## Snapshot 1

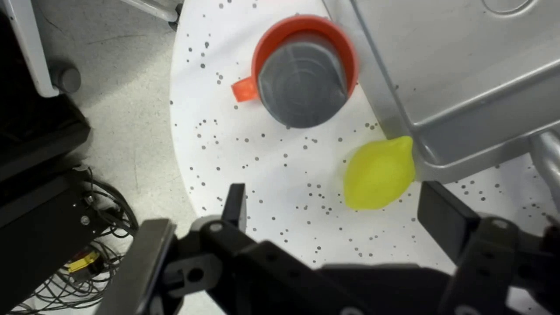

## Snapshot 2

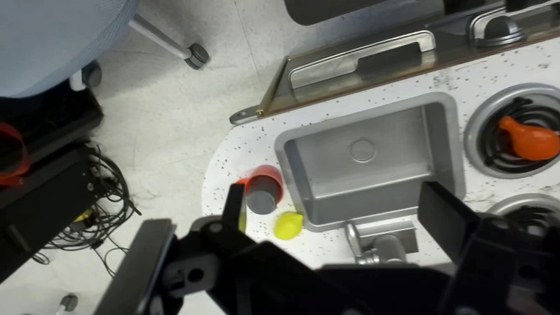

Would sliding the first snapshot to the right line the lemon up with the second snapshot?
No.

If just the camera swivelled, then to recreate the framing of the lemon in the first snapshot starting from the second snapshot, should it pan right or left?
Left.

